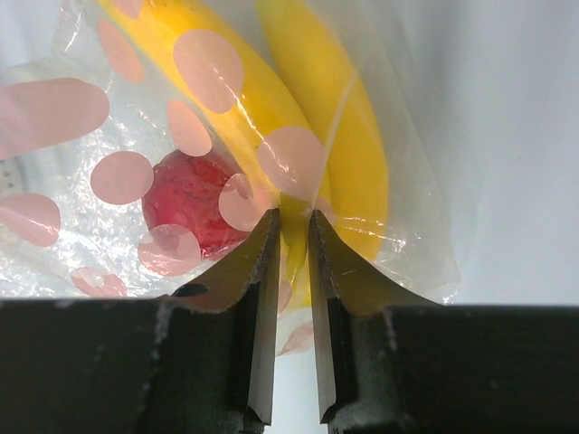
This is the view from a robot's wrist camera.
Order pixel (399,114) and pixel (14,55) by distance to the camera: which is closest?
pixel (399,114)

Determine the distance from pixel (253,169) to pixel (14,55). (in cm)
29.6cm

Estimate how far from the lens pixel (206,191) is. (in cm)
18.6cm

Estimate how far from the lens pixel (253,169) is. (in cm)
16.9cm

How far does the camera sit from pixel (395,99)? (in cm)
18.2cm

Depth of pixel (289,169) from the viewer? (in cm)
16.3cm

